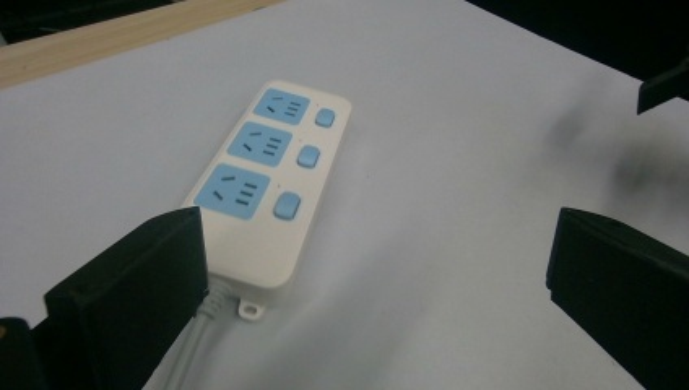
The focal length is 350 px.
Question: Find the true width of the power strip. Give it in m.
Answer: Around 0.071 m.

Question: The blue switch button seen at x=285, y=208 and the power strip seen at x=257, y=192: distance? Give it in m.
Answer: Around 0.020 m.

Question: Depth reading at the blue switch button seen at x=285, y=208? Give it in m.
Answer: Around 0.204 m.

